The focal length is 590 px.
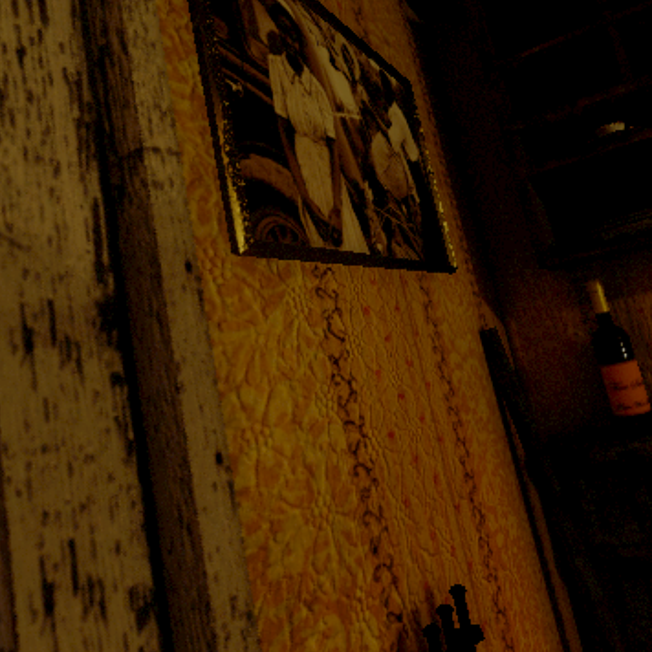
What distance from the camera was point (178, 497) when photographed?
593 mm

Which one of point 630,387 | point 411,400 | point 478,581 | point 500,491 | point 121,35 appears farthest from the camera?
point 630,387

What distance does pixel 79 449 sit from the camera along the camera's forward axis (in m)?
0.54

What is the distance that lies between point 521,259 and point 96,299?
1.70 meters

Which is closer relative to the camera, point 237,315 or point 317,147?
point 237,315

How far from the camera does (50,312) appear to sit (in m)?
0.53

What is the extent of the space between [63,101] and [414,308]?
912 mm

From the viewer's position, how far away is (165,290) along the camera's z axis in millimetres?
601

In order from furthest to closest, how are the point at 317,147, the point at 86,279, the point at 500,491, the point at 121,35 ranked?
the point at 500,491 > the point at 317,147 > the point at 121,35 > the point at 86,279

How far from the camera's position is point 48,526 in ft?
1.66

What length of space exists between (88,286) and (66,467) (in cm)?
16

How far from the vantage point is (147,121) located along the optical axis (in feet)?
2.03

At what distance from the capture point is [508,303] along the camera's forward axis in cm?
204

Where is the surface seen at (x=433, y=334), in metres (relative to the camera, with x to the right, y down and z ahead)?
(0.26, 0.01, 1.40)

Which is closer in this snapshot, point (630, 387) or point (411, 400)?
point (411, 400)

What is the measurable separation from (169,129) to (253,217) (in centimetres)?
22

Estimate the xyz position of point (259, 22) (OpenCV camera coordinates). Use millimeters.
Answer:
(-118, -537, 971)

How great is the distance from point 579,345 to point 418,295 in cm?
85

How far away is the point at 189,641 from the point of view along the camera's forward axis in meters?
0.59

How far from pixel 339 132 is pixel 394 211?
26 centimetres

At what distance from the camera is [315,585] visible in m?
0.82

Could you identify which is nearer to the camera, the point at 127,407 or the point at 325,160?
the point at 127,407

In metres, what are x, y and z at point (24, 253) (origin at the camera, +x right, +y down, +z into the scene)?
(-0.26, -0.07, 0.52)
